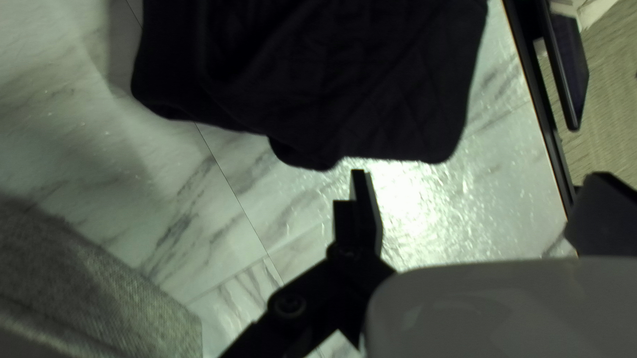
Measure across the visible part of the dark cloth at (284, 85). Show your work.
Actual size ~ 22.7 cm
Opposite edges: (131, 85), (469, 85)
Size in pixels = 469 - 131 = 338 px
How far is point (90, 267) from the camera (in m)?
0.213
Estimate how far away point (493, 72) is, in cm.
35.2
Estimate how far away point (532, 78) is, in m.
0.366
